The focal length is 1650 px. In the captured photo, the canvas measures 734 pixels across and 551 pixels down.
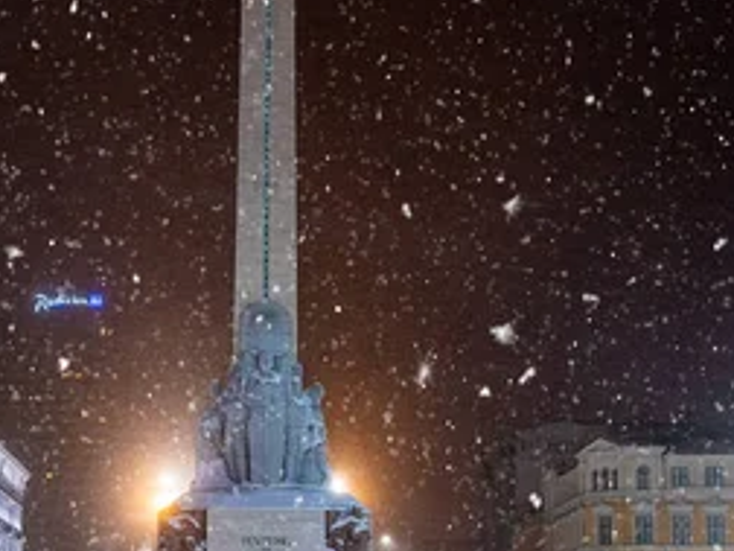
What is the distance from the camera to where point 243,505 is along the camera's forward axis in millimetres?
45045

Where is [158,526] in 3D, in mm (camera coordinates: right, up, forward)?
(-5960, -7162, 46789)

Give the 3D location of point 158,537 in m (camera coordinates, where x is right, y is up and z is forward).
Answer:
(-5.90, -7.42, 46.29)

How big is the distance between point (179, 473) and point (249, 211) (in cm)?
1523

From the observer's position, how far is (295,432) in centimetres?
4826

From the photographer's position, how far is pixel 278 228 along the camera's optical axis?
49.4m

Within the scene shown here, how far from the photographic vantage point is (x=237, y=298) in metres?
49.8

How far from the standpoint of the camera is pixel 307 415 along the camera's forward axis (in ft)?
159

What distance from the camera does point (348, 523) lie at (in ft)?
151

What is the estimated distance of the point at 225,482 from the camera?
155 ft

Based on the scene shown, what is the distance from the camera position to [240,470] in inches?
1871

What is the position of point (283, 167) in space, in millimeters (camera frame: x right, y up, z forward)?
(-2520, 3251, 49668)

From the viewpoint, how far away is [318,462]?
1898 inches
